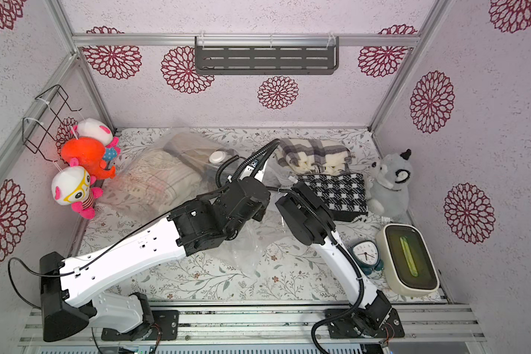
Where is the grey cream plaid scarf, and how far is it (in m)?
(322, 156), 1.067 m
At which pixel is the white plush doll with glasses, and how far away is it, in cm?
(70, 185), 81.1 cm
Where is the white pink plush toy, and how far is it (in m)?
(88, 127), 0.961 m
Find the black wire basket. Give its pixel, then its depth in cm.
(49, 112), 80.6 cm
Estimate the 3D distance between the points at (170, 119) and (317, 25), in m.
0.69
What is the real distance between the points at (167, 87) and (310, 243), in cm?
80.0
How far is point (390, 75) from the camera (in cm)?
108.1
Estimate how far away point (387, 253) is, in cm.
82.6
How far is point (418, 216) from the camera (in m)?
1.01
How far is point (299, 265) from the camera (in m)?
0.86
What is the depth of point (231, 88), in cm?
112.4
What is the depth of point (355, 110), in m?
1.22
